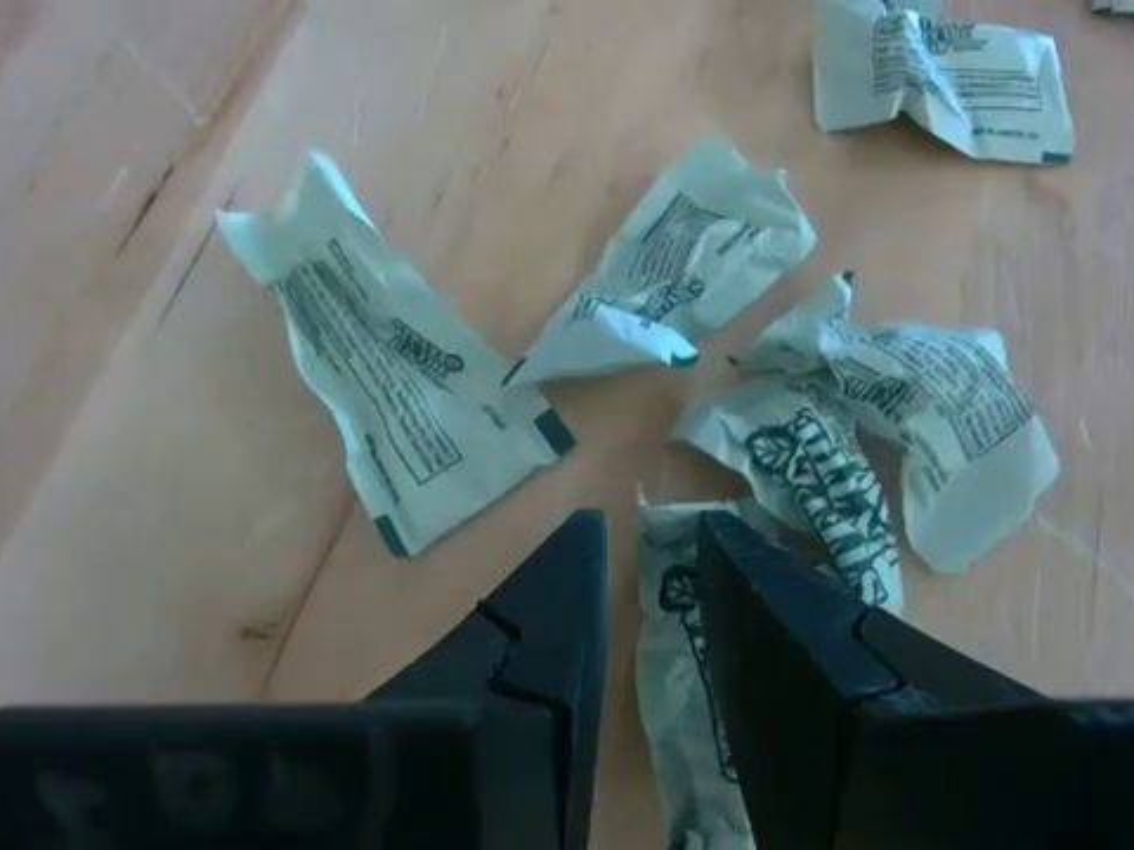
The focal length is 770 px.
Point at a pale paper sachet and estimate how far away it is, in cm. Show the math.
Location: (450, 435)
Edge pixels: (286, 201), (488, 504)
Apparent size = √((488 - 286)² + (504 - 201)²) = 364 px
Physical size ≈ 5.7 cm
Depth = focal length × physical size / apparent size = 770 × 5.7 / 364 = 12.1 cm
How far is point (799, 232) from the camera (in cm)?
12.6
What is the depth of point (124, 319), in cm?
12.4
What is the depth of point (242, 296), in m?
0.127
